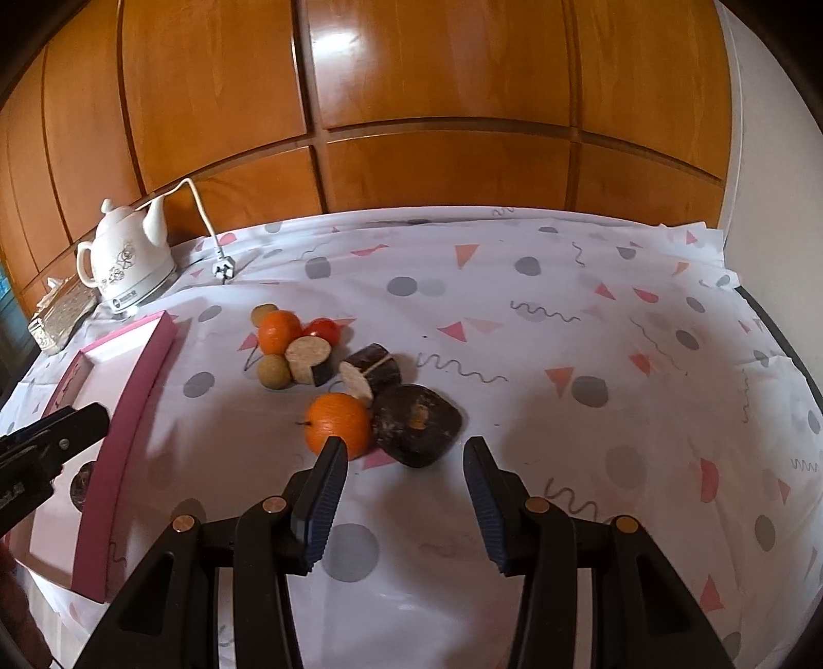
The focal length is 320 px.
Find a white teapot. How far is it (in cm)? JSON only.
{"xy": [144, 251], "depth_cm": 34.8}
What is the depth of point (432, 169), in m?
0.40
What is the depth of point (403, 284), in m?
0.32
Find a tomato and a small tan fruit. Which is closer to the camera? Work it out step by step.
Tomato: pixel (324, 328), depth ≈ 24.2 cm
Small tan fruit: pixel (272, 368), depth ≈ 21.4 cm
Compare the depths: 21.4 < 24.2
Answer: small tan fruit
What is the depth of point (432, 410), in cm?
17.3
